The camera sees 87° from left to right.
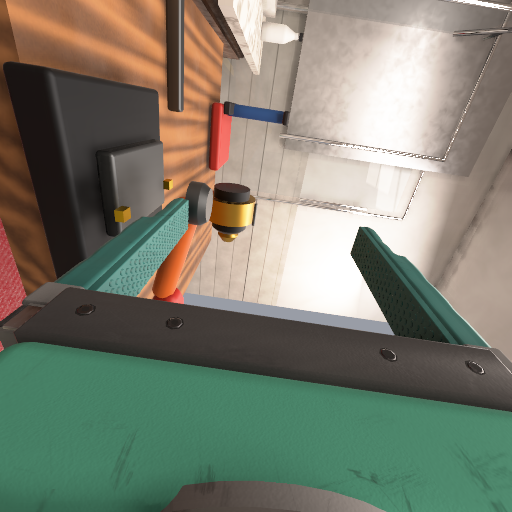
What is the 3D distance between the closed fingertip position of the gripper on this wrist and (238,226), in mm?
310

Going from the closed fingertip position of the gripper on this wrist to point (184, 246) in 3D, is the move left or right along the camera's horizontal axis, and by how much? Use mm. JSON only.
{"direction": "left", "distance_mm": 75}

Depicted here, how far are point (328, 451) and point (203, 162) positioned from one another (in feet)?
2.00

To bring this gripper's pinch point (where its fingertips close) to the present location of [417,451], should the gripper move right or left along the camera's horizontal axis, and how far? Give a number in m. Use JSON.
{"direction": "right", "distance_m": 0.018}

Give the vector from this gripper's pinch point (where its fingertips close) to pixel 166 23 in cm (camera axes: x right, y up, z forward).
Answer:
(-11.5, 24.5, 10.1)

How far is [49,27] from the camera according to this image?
158 mm

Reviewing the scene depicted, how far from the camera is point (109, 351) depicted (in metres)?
0.06

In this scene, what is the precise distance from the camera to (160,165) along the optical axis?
0.812 feet

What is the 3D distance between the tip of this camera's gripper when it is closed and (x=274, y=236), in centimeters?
221.3

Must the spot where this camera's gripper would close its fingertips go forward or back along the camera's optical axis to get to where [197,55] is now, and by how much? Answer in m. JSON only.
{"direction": "forward", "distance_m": 0.234}

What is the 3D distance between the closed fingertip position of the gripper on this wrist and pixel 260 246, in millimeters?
2258

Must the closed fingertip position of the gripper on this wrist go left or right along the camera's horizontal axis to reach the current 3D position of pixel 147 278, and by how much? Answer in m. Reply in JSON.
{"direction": "left", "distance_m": 0.070}

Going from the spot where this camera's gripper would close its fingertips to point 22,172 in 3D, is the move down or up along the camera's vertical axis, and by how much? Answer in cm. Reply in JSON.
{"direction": "up", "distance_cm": 3.1}

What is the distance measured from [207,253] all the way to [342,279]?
131.2 centimetres

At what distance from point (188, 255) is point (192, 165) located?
188 mm

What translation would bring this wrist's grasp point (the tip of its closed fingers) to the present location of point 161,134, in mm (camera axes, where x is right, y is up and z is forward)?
(-133, 133, 137)

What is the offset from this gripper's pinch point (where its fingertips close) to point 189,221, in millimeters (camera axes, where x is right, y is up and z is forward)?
(-66, 6, 13)

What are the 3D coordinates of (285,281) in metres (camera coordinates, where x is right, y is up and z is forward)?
(0.288, -0.249, 2.625)

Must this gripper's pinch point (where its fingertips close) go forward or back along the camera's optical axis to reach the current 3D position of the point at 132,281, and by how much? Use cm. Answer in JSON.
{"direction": "back", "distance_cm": 8.2}

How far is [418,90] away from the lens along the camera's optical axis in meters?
1.78
